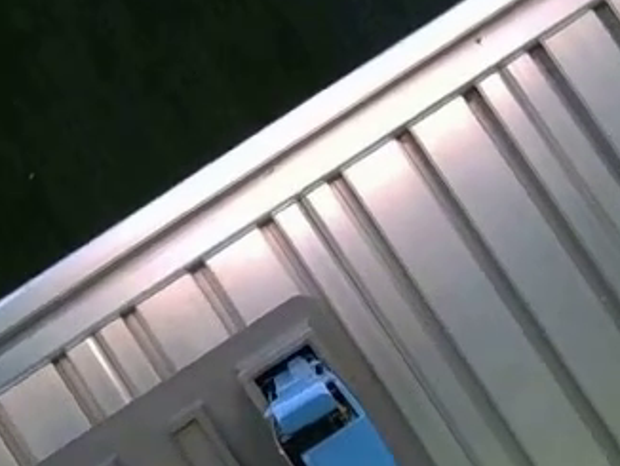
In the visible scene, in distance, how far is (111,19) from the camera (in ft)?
4.034

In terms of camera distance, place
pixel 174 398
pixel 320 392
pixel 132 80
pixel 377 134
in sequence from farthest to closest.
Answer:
pixel 132 80 > pixel 377 134 > pixel 174 398 > pixel 320 392

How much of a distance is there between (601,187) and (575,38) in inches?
2.95

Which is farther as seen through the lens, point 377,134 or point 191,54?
point 191,54

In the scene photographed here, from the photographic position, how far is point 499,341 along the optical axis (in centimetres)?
36.7

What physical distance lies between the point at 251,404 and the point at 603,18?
25.9cm

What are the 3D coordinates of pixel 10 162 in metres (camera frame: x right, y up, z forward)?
(-0.487, 0.114, 1.202)

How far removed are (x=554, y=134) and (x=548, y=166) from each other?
0.016 m

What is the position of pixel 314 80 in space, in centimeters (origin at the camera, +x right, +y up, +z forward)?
(0.7, 24.7, 123.4)

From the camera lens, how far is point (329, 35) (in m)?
1.242

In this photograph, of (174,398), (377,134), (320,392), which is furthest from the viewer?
(377,134)

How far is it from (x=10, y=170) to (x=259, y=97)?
422 mm

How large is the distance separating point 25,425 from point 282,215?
0.159 metres

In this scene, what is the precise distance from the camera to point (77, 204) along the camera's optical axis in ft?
3.939

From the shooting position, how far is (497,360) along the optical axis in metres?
0.366

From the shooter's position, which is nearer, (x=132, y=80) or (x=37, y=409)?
(x=37, y=409)

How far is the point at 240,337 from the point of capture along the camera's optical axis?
35.4cm

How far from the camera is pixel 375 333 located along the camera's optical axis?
1.194ft

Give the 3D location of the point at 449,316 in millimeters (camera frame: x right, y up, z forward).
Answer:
(67, -40, 366)

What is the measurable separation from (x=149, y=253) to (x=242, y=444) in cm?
10.1

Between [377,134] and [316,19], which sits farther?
[316,19]

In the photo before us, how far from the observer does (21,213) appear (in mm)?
1195

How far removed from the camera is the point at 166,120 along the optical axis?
47.98 inches
